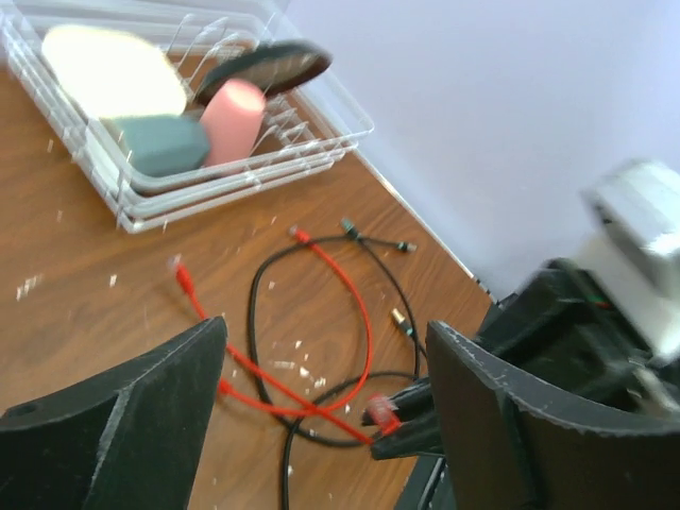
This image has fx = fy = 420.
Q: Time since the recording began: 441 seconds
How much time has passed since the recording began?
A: 441 seconds
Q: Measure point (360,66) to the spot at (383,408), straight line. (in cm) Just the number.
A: 73.7
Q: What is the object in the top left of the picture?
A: It is a white wire basket with several items in it.
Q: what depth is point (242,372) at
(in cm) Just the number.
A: 45.2
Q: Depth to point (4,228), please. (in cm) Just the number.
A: 39.6
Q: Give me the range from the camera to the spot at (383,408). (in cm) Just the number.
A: 21.2
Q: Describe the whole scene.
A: A wooden table with a few pale marks on it stands beside a plain, light-coloured wall. Red and black cables lie loosely across the table, and a white wire basket holding several items sits behind them. Dark gripper fingers reach in from the bottom edge, and a blurry black and silver machine part is on the right.
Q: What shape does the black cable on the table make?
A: It curves round in a large, loose loop.
